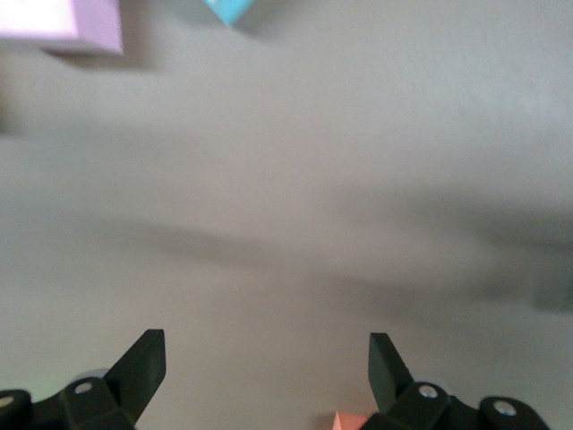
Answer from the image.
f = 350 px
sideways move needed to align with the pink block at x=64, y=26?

4.8 inches left, roughly.

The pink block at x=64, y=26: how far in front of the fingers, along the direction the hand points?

2.2 inches along the approach axis.

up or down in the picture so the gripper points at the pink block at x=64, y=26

I'd say up.

